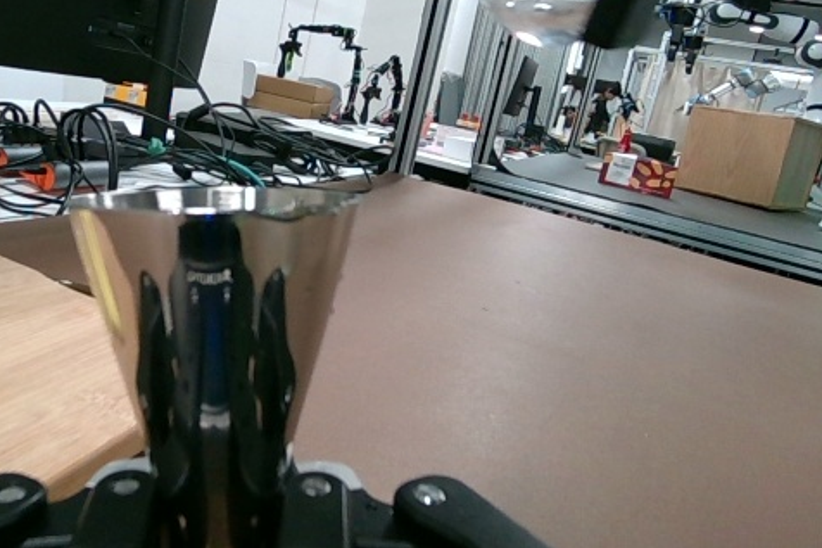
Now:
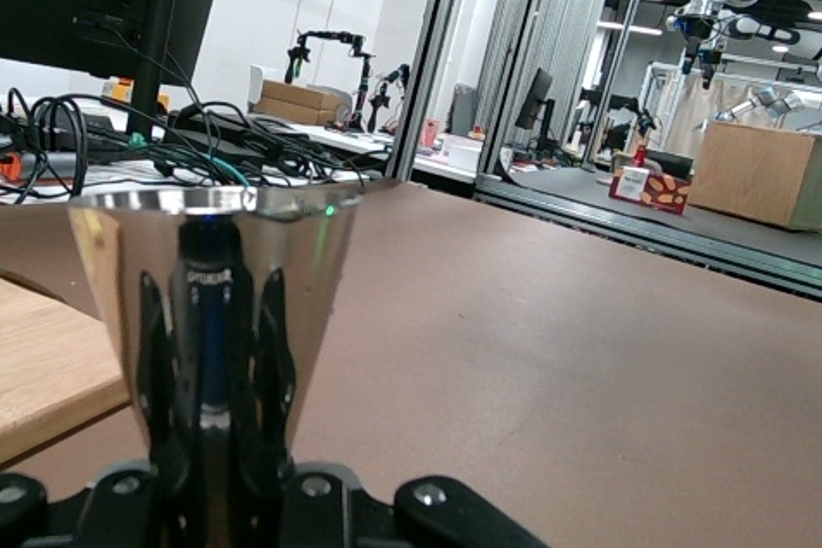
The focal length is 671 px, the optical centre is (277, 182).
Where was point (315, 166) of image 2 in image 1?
[321, 164]
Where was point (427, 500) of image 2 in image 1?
on the gripper
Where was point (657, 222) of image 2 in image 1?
[646, 206]
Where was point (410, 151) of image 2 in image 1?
[412, 145]
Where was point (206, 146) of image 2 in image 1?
[220, 148]
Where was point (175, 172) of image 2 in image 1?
[193, 175]
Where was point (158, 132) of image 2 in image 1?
[170, 135]
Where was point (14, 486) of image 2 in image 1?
on the gripper
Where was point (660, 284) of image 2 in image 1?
[658, 270]
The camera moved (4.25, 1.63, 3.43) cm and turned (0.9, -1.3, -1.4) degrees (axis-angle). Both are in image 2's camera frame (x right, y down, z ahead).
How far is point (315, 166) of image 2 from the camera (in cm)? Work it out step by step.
In image 1: (321, 164)
Lens distortion: small
Without the rotation = (321, 164) rotated by (-0.9, 1.3, 1.4) degrees = (337, 176)
Shift in x = 337 - 315 = 22 px
Pixels from centre = 337 - 277 = 60 px
Depth = (focal length · move right - pixels from centre · move ahead) / shift = (671 · 4.25 - 60 · 3.43) / 22 = (2851.75 - 205.8) / 22 = 2645.95 / 22 = 120.3 cm
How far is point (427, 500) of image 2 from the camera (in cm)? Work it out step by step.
In image 1: it moves with the camera, so can't triangulate
Depth by eye ≈ 11.0 cm
